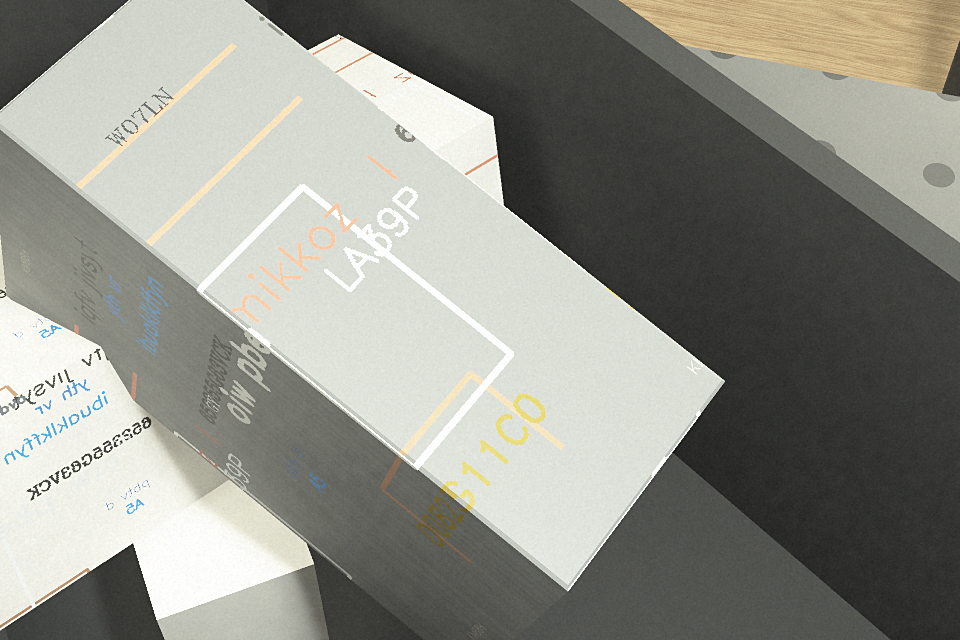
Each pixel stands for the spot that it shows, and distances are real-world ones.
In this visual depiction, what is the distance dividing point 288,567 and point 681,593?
0.134 metres

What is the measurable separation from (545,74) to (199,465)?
0.149m

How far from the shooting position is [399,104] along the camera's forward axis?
482 mm

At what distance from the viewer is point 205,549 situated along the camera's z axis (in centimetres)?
45.3

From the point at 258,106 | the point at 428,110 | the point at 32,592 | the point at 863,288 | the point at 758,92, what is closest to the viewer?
the point at 258,106

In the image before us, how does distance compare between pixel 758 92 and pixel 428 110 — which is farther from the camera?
pixel 758 92

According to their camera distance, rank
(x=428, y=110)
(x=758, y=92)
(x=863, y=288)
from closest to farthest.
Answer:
(x=863, y=288) < (x=428, y=110) < (x=758, y=92)

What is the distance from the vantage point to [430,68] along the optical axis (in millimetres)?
510

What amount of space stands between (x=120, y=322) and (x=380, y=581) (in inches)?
3.63

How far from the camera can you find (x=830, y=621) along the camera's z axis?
1.655 feet

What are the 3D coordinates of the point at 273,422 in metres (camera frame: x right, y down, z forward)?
(-0.048, 0.024, 0.371)

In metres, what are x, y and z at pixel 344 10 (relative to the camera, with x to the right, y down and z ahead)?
(-0.045, -0.103, 0.532)

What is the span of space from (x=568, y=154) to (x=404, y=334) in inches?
5.72

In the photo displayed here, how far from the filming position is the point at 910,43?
6.066ft

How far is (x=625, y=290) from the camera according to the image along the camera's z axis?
498 mm

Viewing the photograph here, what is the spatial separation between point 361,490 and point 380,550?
1.09 inches

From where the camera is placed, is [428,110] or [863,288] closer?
[863,288]

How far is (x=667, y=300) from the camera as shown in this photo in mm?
482

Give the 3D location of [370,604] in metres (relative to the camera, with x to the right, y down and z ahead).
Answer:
(-0.035, 0.090, 0.504)

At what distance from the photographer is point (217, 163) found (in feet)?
1.160

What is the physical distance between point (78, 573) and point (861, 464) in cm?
22.2

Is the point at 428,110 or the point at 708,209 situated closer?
the point at 708,209

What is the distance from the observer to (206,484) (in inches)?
18.06
